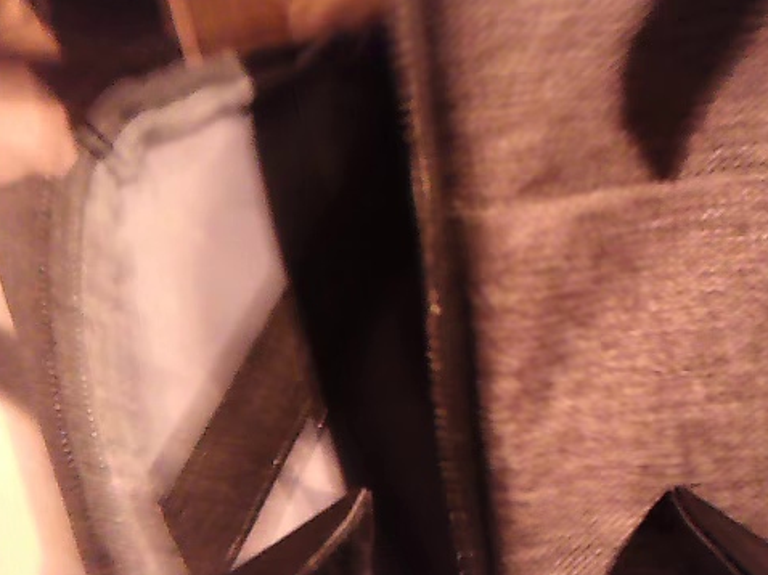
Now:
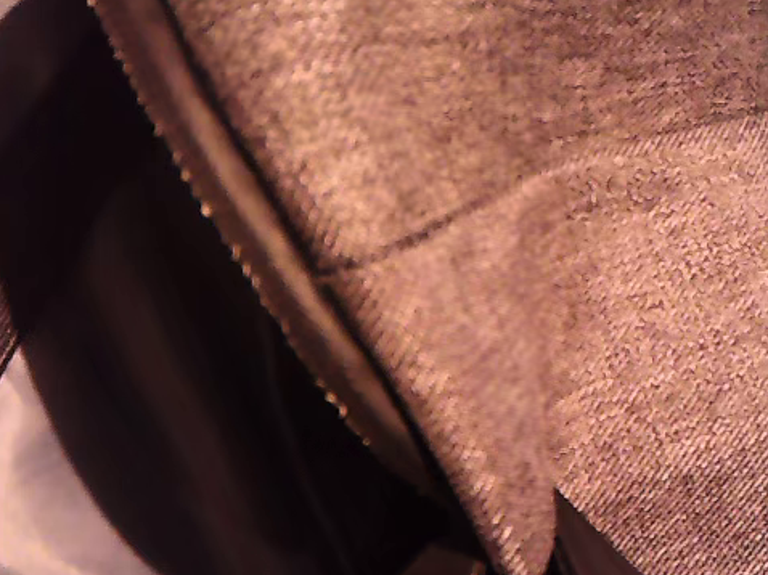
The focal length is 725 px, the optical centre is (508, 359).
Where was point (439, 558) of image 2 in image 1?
on the gripper
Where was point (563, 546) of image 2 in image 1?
on the gripper
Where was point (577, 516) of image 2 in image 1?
on the gripper
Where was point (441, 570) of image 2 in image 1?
on the gripper
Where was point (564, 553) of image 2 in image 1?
on the gripper
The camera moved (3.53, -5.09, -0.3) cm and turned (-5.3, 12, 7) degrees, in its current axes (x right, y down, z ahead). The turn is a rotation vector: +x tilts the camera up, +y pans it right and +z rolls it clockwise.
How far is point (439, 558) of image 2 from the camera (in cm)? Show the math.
Match in image 1: it moves with the camera, so can't triangulate
Depth ≈ 10.1 cm
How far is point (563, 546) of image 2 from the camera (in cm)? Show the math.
Match in image 1: it moves with the camera, so can't triangulate
Depth ≈ 10.5 cm
